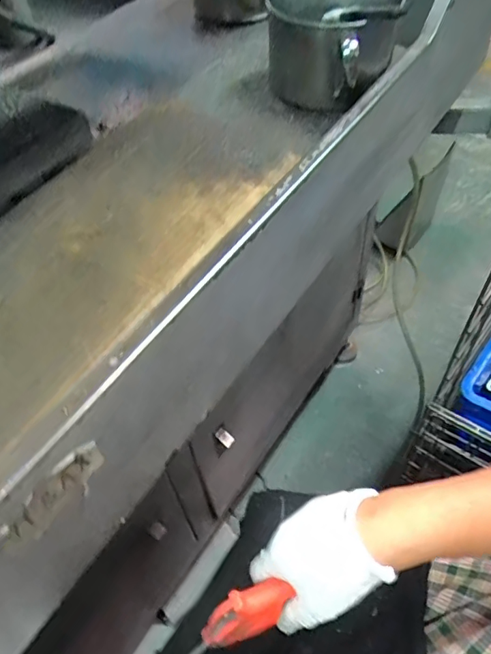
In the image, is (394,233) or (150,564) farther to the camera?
(394,233)

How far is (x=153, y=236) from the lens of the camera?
40.9 centimetres

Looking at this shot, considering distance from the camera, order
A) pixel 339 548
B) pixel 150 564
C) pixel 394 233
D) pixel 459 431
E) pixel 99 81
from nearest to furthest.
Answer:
pixel 339 548
pixel 99 81
pixel 459 431
pixel 150 564
pixel 394 233

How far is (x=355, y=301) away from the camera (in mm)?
1161

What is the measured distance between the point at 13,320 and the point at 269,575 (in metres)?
0.269

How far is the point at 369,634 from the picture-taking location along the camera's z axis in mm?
419

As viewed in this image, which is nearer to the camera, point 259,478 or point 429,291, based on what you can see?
point 259,478

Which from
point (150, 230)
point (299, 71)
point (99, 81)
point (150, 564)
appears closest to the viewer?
point (150, 230)

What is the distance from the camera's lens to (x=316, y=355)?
1071 millimetres

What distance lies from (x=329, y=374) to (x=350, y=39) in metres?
0.917

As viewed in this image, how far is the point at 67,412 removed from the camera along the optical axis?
0.296 meters

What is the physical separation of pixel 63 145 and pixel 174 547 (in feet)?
2.677

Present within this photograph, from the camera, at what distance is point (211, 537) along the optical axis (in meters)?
1.047

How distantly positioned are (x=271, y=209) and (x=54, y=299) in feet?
0.584

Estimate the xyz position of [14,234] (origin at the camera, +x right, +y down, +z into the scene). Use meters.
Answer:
(-0.186, -0.074, 0.411)

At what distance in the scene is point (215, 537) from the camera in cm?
104.8

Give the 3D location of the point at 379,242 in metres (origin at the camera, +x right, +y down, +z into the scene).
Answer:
(0.398, -0.249, 1.522)

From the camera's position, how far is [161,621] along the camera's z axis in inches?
36.87

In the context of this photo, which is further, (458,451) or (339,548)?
(458,451)

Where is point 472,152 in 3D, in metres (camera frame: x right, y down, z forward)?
(0.844, -0.645, 1.925)

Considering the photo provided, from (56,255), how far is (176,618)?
83.4 centimetres

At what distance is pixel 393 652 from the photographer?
0.393m

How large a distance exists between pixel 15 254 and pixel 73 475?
18.9 cm
